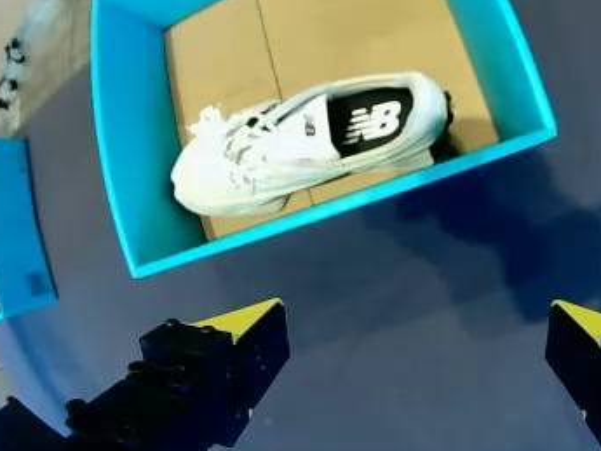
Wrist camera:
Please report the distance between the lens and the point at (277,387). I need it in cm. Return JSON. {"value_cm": 45.4}
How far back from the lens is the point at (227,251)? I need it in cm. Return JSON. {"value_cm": 44.3}
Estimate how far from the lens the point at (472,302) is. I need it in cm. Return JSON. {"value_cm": 36.4}
